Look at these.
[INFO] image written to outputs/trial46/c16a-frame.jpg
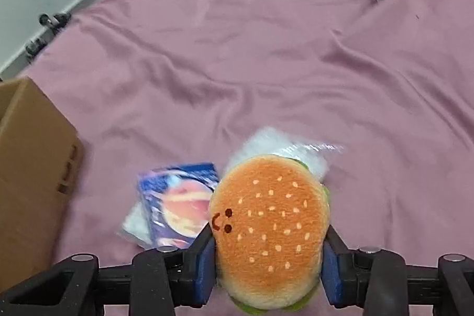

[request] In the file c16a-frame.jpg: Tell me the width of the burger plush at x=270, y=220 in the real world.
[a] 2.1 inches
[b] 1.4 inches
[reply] b
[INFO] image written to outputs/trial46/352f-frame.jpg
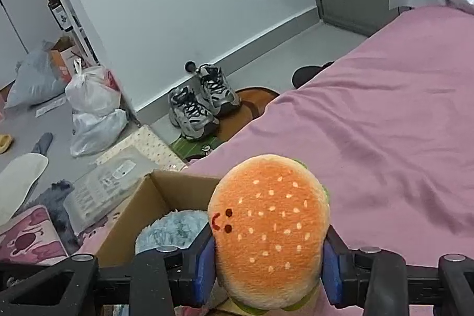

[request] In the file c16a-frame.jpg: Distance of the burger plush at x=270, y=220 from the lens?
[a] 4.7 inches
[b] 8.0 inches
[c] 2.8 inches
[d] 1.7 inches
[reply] a
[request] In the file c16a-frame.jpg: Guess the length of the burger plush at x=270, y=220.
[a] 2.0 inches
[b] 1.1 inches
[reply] a
